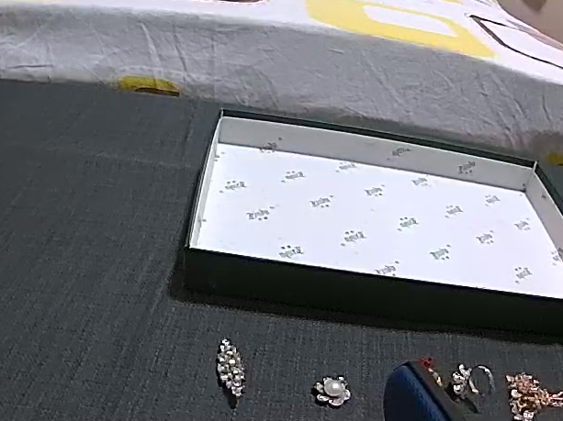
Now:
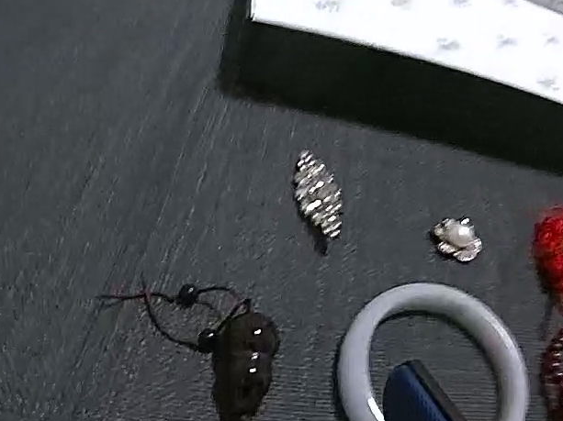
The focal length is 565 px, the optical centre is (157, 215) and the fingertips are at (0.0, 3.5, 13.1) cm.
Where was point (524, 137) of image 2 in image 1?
[402, 310]
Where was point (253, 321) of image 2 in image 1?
out of view
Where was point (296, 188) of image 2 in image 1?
[218, 364]
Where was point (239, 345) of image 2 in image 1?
out of view
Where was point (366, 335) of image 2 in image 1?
out of view
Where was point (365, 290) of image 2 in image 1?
out of view
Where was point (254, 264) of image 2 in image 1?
[186, 415]
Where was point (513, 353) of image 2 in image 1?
out of view
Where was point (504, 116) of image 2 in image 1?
[385, 298]
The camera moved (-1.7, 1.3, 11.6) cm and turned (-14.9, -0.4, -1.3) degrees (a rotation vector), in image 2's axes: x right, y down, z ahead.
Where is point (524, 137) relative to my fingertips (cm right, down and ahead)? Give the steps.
Match in image 1: (402, 310)
Lens distortion: too large to triangulate
Depth by eye ≈ 23.1 cm
Right of the camera ≈ 17.9 cm
Down from the camera ≈ -3.8 cm
Offset = (right, down, depth) − fingertips = (17.9, -3.8, 23.1) − (0.0, 3.5, 13.1) = (17.9, -7.3, 10.0) cm
Between the fingers? no
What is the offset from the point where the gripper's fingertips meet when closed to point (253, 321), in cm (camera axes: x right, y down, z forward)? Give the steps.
Match in image 1: out of view, so can't triangulate
Depth by eye ≈ 16.2 cm
Right of the camera = (x − centre x) × depth ÷ focal length = (253 − 157) × 16.2 ÷ 565 = 2.8 cm
Down from the camera = (y − centre y) × depth ÷ focal length = (321 − 215) × 16.2 ÷ 565 = 3.0 cm
Offset = (right, down, depth) − fingertips = (2.8, 3.0, 16.2) − (0.0, 3.5, 13.1) = (2.8, -0.5, 3.1) cm
Between the fingers? no
